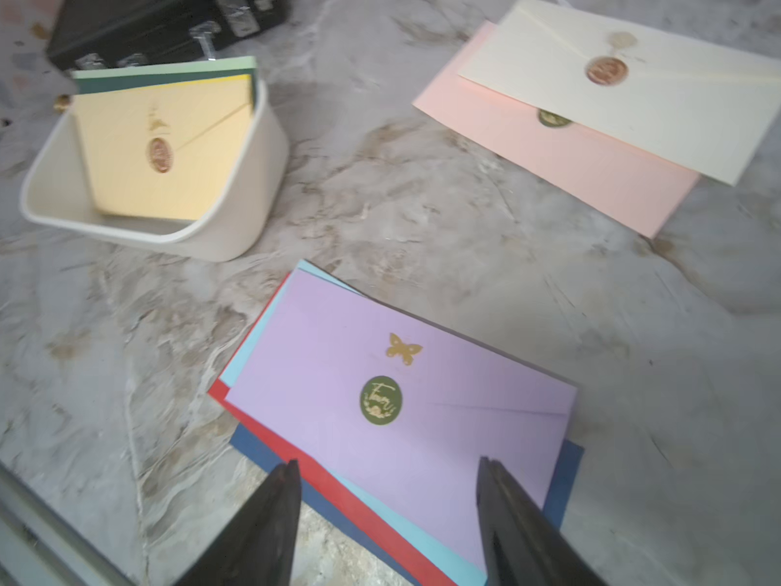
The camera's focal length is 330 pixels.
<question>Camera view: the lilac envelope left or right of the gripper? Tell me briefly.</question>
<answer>With the gripper as reference, the lilac envelope sits to the right.</answer>
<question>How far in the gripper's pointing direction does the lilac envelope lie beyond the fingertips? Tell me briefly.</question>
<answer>Looking down the gripper's axis, the fingertips are behind the lilac envelope by 10.4 cm.</answer>
